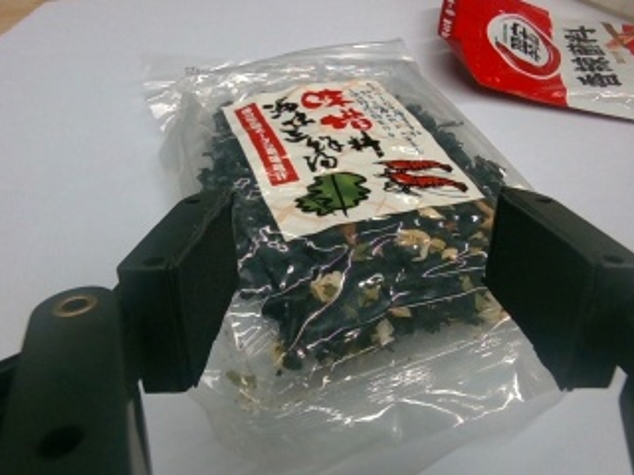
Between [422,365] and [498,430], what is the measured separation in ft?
0.115

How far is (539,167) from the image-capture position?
0.251 m

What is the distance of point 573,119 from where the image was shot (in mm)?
287

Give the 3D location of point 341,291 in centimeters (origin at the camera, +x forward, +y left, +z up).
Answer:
(16.1, -0.9, -2.0)

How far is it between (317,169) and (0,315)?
0.474 ft

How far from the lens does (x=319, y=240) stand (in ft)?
0.562

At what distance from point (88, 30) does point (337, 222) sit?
0.293 metres

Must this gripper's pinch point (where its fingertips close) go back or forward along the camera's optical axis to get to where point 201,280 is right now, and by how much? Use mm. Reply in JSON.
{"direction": "back", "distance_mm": 22}

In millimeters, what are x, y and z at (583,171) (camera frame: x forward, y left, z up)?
(250, -160, 40)

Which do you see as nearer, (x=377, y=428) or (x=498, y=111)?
(x=377, y=428)

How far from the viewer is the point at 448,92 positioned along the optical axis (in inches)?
11.95

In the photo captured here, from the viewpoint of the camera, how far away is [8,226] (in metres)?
0.209

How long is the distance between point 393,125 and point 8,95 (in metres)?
0.244

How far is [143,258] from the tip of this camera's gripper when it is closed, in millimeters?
51

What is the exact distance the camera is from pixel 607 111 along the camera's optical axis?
0.947ft

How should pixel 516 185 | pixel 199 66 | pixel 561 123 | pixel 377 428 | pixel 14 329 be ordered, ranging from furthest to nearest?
pixel 199 66 > pixel 561 123 > pixel 516 185 > pixel 14 329 > pixel 377 428

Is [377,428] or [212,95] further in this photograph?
[212,95]

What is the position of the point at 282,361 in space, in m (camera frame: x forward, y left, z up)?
(0.148, 0.012, -0.042)

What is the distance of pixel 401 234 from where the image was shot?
0.177 metres

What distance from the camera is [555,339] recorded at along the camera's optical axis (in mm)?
84

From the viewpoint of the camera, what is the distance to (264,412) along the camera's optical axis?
0.454ft

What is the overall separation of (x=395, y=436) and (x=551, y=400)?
0.211 ft

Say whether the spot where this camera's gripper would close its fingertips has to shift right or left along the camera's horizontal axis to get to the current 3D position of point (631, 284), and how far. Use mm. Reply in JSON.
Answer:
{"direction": "right", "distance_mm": 46}

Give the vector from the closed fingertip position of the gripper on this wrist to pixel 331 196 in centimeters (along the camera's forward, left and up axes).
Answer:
(8.2, 0.3, 1.3)

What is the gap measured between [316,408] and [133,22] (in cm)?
34.8

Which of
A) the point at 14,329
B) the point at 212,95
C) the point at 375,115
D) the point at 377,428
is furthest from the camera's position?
the point at 212,95
